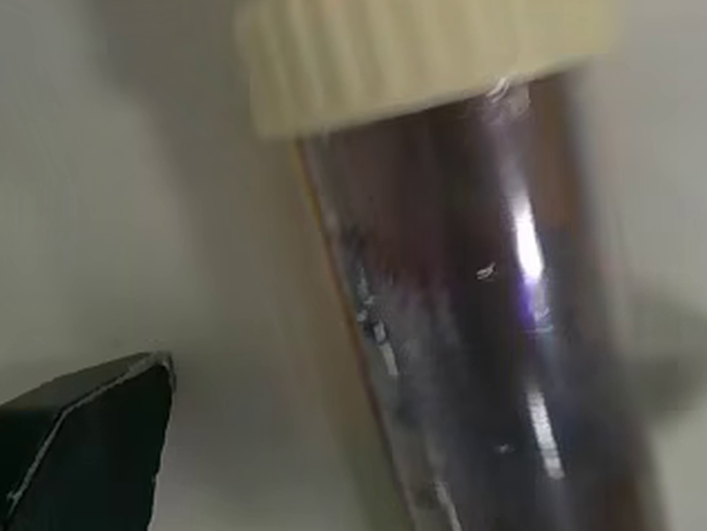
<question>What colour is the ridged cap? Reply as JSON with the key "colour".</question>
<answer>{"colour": "pale yellow"}</answer>
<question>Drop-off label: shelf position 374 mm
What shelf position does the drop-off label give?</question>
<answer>The label gives a shelf position of 374 mm.</answer>
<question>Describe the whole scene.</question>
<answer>A dark, shiny tube with a ridged, cream-coloured cap fills much of the right side, against a plain pale grey surface. A dark, angular piece with a worn edge pokes in at the lower left. The picture is somewhat blurry.</answer>
<question>Point (511, 398) and point (670, 418): which is further from the camera?</question>
<answer>point (670, 418)</answer>
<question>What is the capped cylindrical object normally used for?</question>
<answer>Holding liquids or samples</answer>
<question>Guess how far point (103, 404) is from the lens.</question>
<answer>8.4 centimetres</answer>
<question>Give the depth of the tube seen at (505, 440) relative to the camera.</question>
<answer>9.1 centimetres</answer>
